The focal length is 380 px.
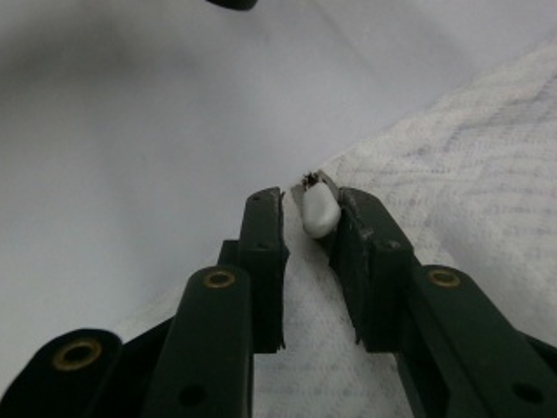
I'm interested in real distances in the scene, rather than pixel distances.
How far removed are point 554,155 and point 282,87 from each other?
8.9cm

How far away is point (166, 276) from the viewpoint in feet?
0.420

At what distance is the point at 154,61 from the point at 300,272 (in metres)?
0.120

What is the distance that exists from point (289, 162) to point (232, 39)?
65 mm

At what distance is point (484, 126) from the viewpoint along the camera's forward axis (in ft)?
0.354

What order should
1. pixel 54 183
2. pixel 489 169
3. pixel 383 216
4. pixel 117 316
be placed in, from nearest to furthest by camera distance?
pixel 383 216
pixel 489 169
pixel 117 316
pixel 54 183

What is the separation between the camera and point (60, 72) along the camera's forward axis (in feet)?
0.611

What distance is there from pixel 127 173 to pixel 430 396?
129 mm

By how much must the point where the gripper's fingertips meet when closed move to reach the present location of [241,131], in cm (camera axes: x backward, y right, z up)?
(-2.6, -2.5, 3.5)

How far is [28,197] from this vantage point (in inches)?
6.43

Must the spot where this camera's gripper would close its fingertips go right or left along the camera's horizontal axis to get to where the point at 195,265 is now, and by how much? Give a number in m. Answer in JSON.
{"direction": "left", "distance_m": 0.039}

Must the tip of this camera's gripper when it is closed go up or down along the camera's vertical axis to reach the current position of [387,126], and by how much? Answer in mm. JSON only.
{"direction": "up", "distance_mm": 33}

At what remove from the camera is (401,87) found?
0.409 ft

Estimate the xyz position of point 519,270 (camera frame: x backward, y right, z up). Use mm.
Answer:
(-92, 60, -15)

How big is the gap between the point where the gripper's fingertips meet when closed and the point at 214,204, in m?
0.039

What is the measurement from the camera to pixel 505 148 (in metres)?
0.104

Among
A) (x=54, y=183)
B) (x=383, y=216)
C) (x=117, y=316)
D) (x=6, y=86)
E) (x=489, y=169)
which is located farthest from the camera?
(x=6, y=86)

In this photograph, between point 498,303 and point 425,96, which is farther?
point 425,96

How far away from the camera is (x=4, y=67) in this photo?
203 mm

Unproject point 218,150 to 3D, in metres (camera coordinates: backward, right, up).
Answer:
(-0.139, -0.022, 0.021)

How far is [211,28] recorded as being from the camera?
0.162m

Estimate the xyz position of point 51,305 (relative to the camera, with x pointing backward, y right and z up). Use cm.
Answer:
(-14.0, -8.3, -3.6)

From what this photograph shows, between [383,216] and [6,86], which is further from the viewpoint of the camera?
[6,86]

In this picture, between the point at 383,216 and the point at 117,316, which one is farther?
the point at 117,316

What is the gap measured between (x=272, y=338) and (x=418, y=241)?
0.052 meters

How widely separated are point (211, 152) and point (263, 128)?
0.021 meters

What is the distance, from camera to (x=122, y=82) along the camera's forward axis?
0.552 ft
